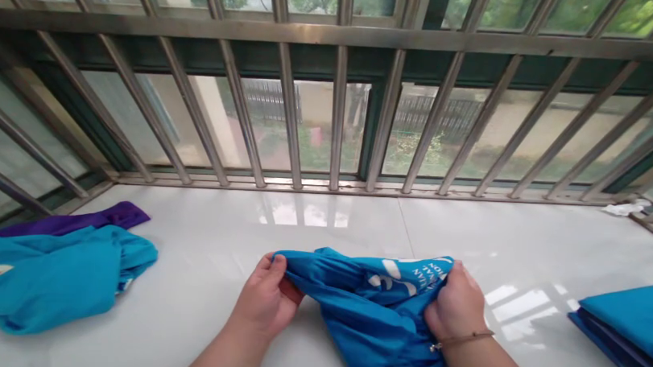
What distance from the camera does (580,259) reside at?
707 millimetres

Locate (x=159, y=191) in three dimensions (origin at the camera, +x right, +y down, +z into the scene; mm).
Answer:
(-450, 33, 703)

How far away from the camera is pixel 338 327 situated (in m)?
0.31

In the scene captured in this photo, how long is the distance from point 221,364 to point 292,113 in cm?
54.6

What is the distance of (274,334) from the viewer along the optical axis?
0.29m

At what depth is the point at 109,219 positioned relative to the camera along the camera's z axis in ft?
1.80

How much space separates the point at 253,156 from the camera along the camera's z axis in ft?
2.10

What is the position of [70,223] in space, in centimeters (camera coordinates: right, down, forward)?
(-50.5, 10.8, 50.7)

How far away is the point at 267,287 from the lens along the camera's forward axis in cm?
31.8

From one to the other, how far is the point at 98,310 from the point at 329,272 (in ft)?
1.19

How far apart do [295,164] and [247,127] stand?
0.15 m

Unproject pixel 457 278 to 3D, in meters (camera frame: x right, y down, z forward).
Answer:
(0.189, 0.181, 0.328)

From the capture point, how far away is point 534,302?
874mm

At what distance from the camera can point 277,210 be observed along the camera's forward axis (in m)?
0.79

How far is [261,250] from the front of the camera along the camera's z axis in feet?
1.92
